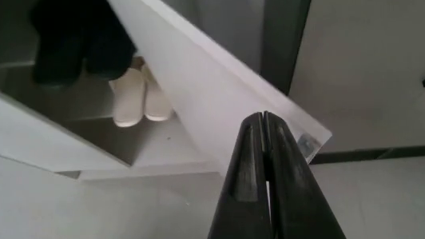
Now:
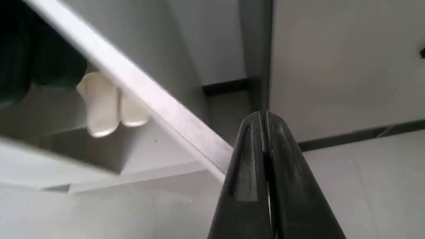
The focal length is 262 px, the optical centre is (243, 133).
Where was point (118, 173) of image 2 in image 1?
[130, 165]
